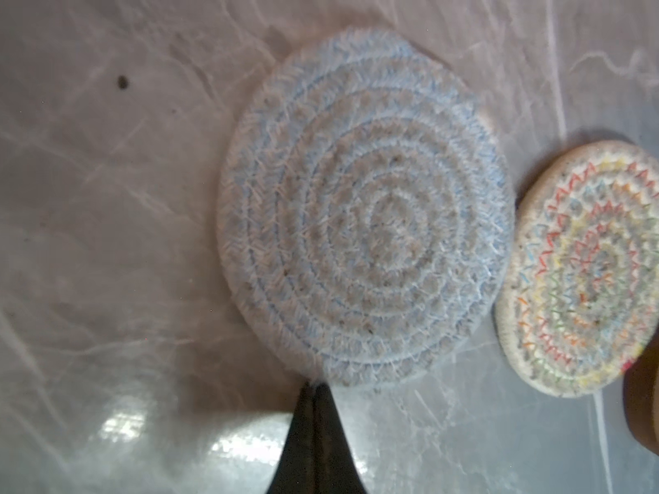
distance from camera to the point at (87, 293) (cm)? roughly 7.4 centimetres
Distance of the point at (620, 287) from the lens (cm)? roughly 13.2 centimetres
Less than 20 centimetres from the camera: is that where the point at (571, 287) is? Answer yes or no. yes
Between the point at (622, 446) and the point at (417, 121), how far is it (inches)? roughly 7.9 inches
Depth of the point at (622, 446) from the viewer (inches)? roughly 6.3 inches
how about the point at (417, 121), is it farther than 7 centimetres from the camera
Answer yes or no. yes
